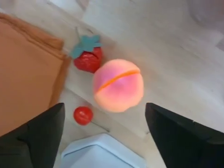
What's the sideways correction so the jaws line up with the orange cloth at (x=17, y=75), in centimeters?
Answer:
12.0 cm to the left
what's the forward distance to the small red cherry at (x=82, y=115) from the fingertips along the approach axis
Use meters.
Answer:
0.072 m
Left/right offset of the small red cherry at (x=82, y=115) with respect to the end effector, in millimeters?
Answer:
27 mm to the left
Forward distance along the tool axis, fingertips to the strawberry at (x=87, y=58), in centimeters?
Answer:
5.5 cm
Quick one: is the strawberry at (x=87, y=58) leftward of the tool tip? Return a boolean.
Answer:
true
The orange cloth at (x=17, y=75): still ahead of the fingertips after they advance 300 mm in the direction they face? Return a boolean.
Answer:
false
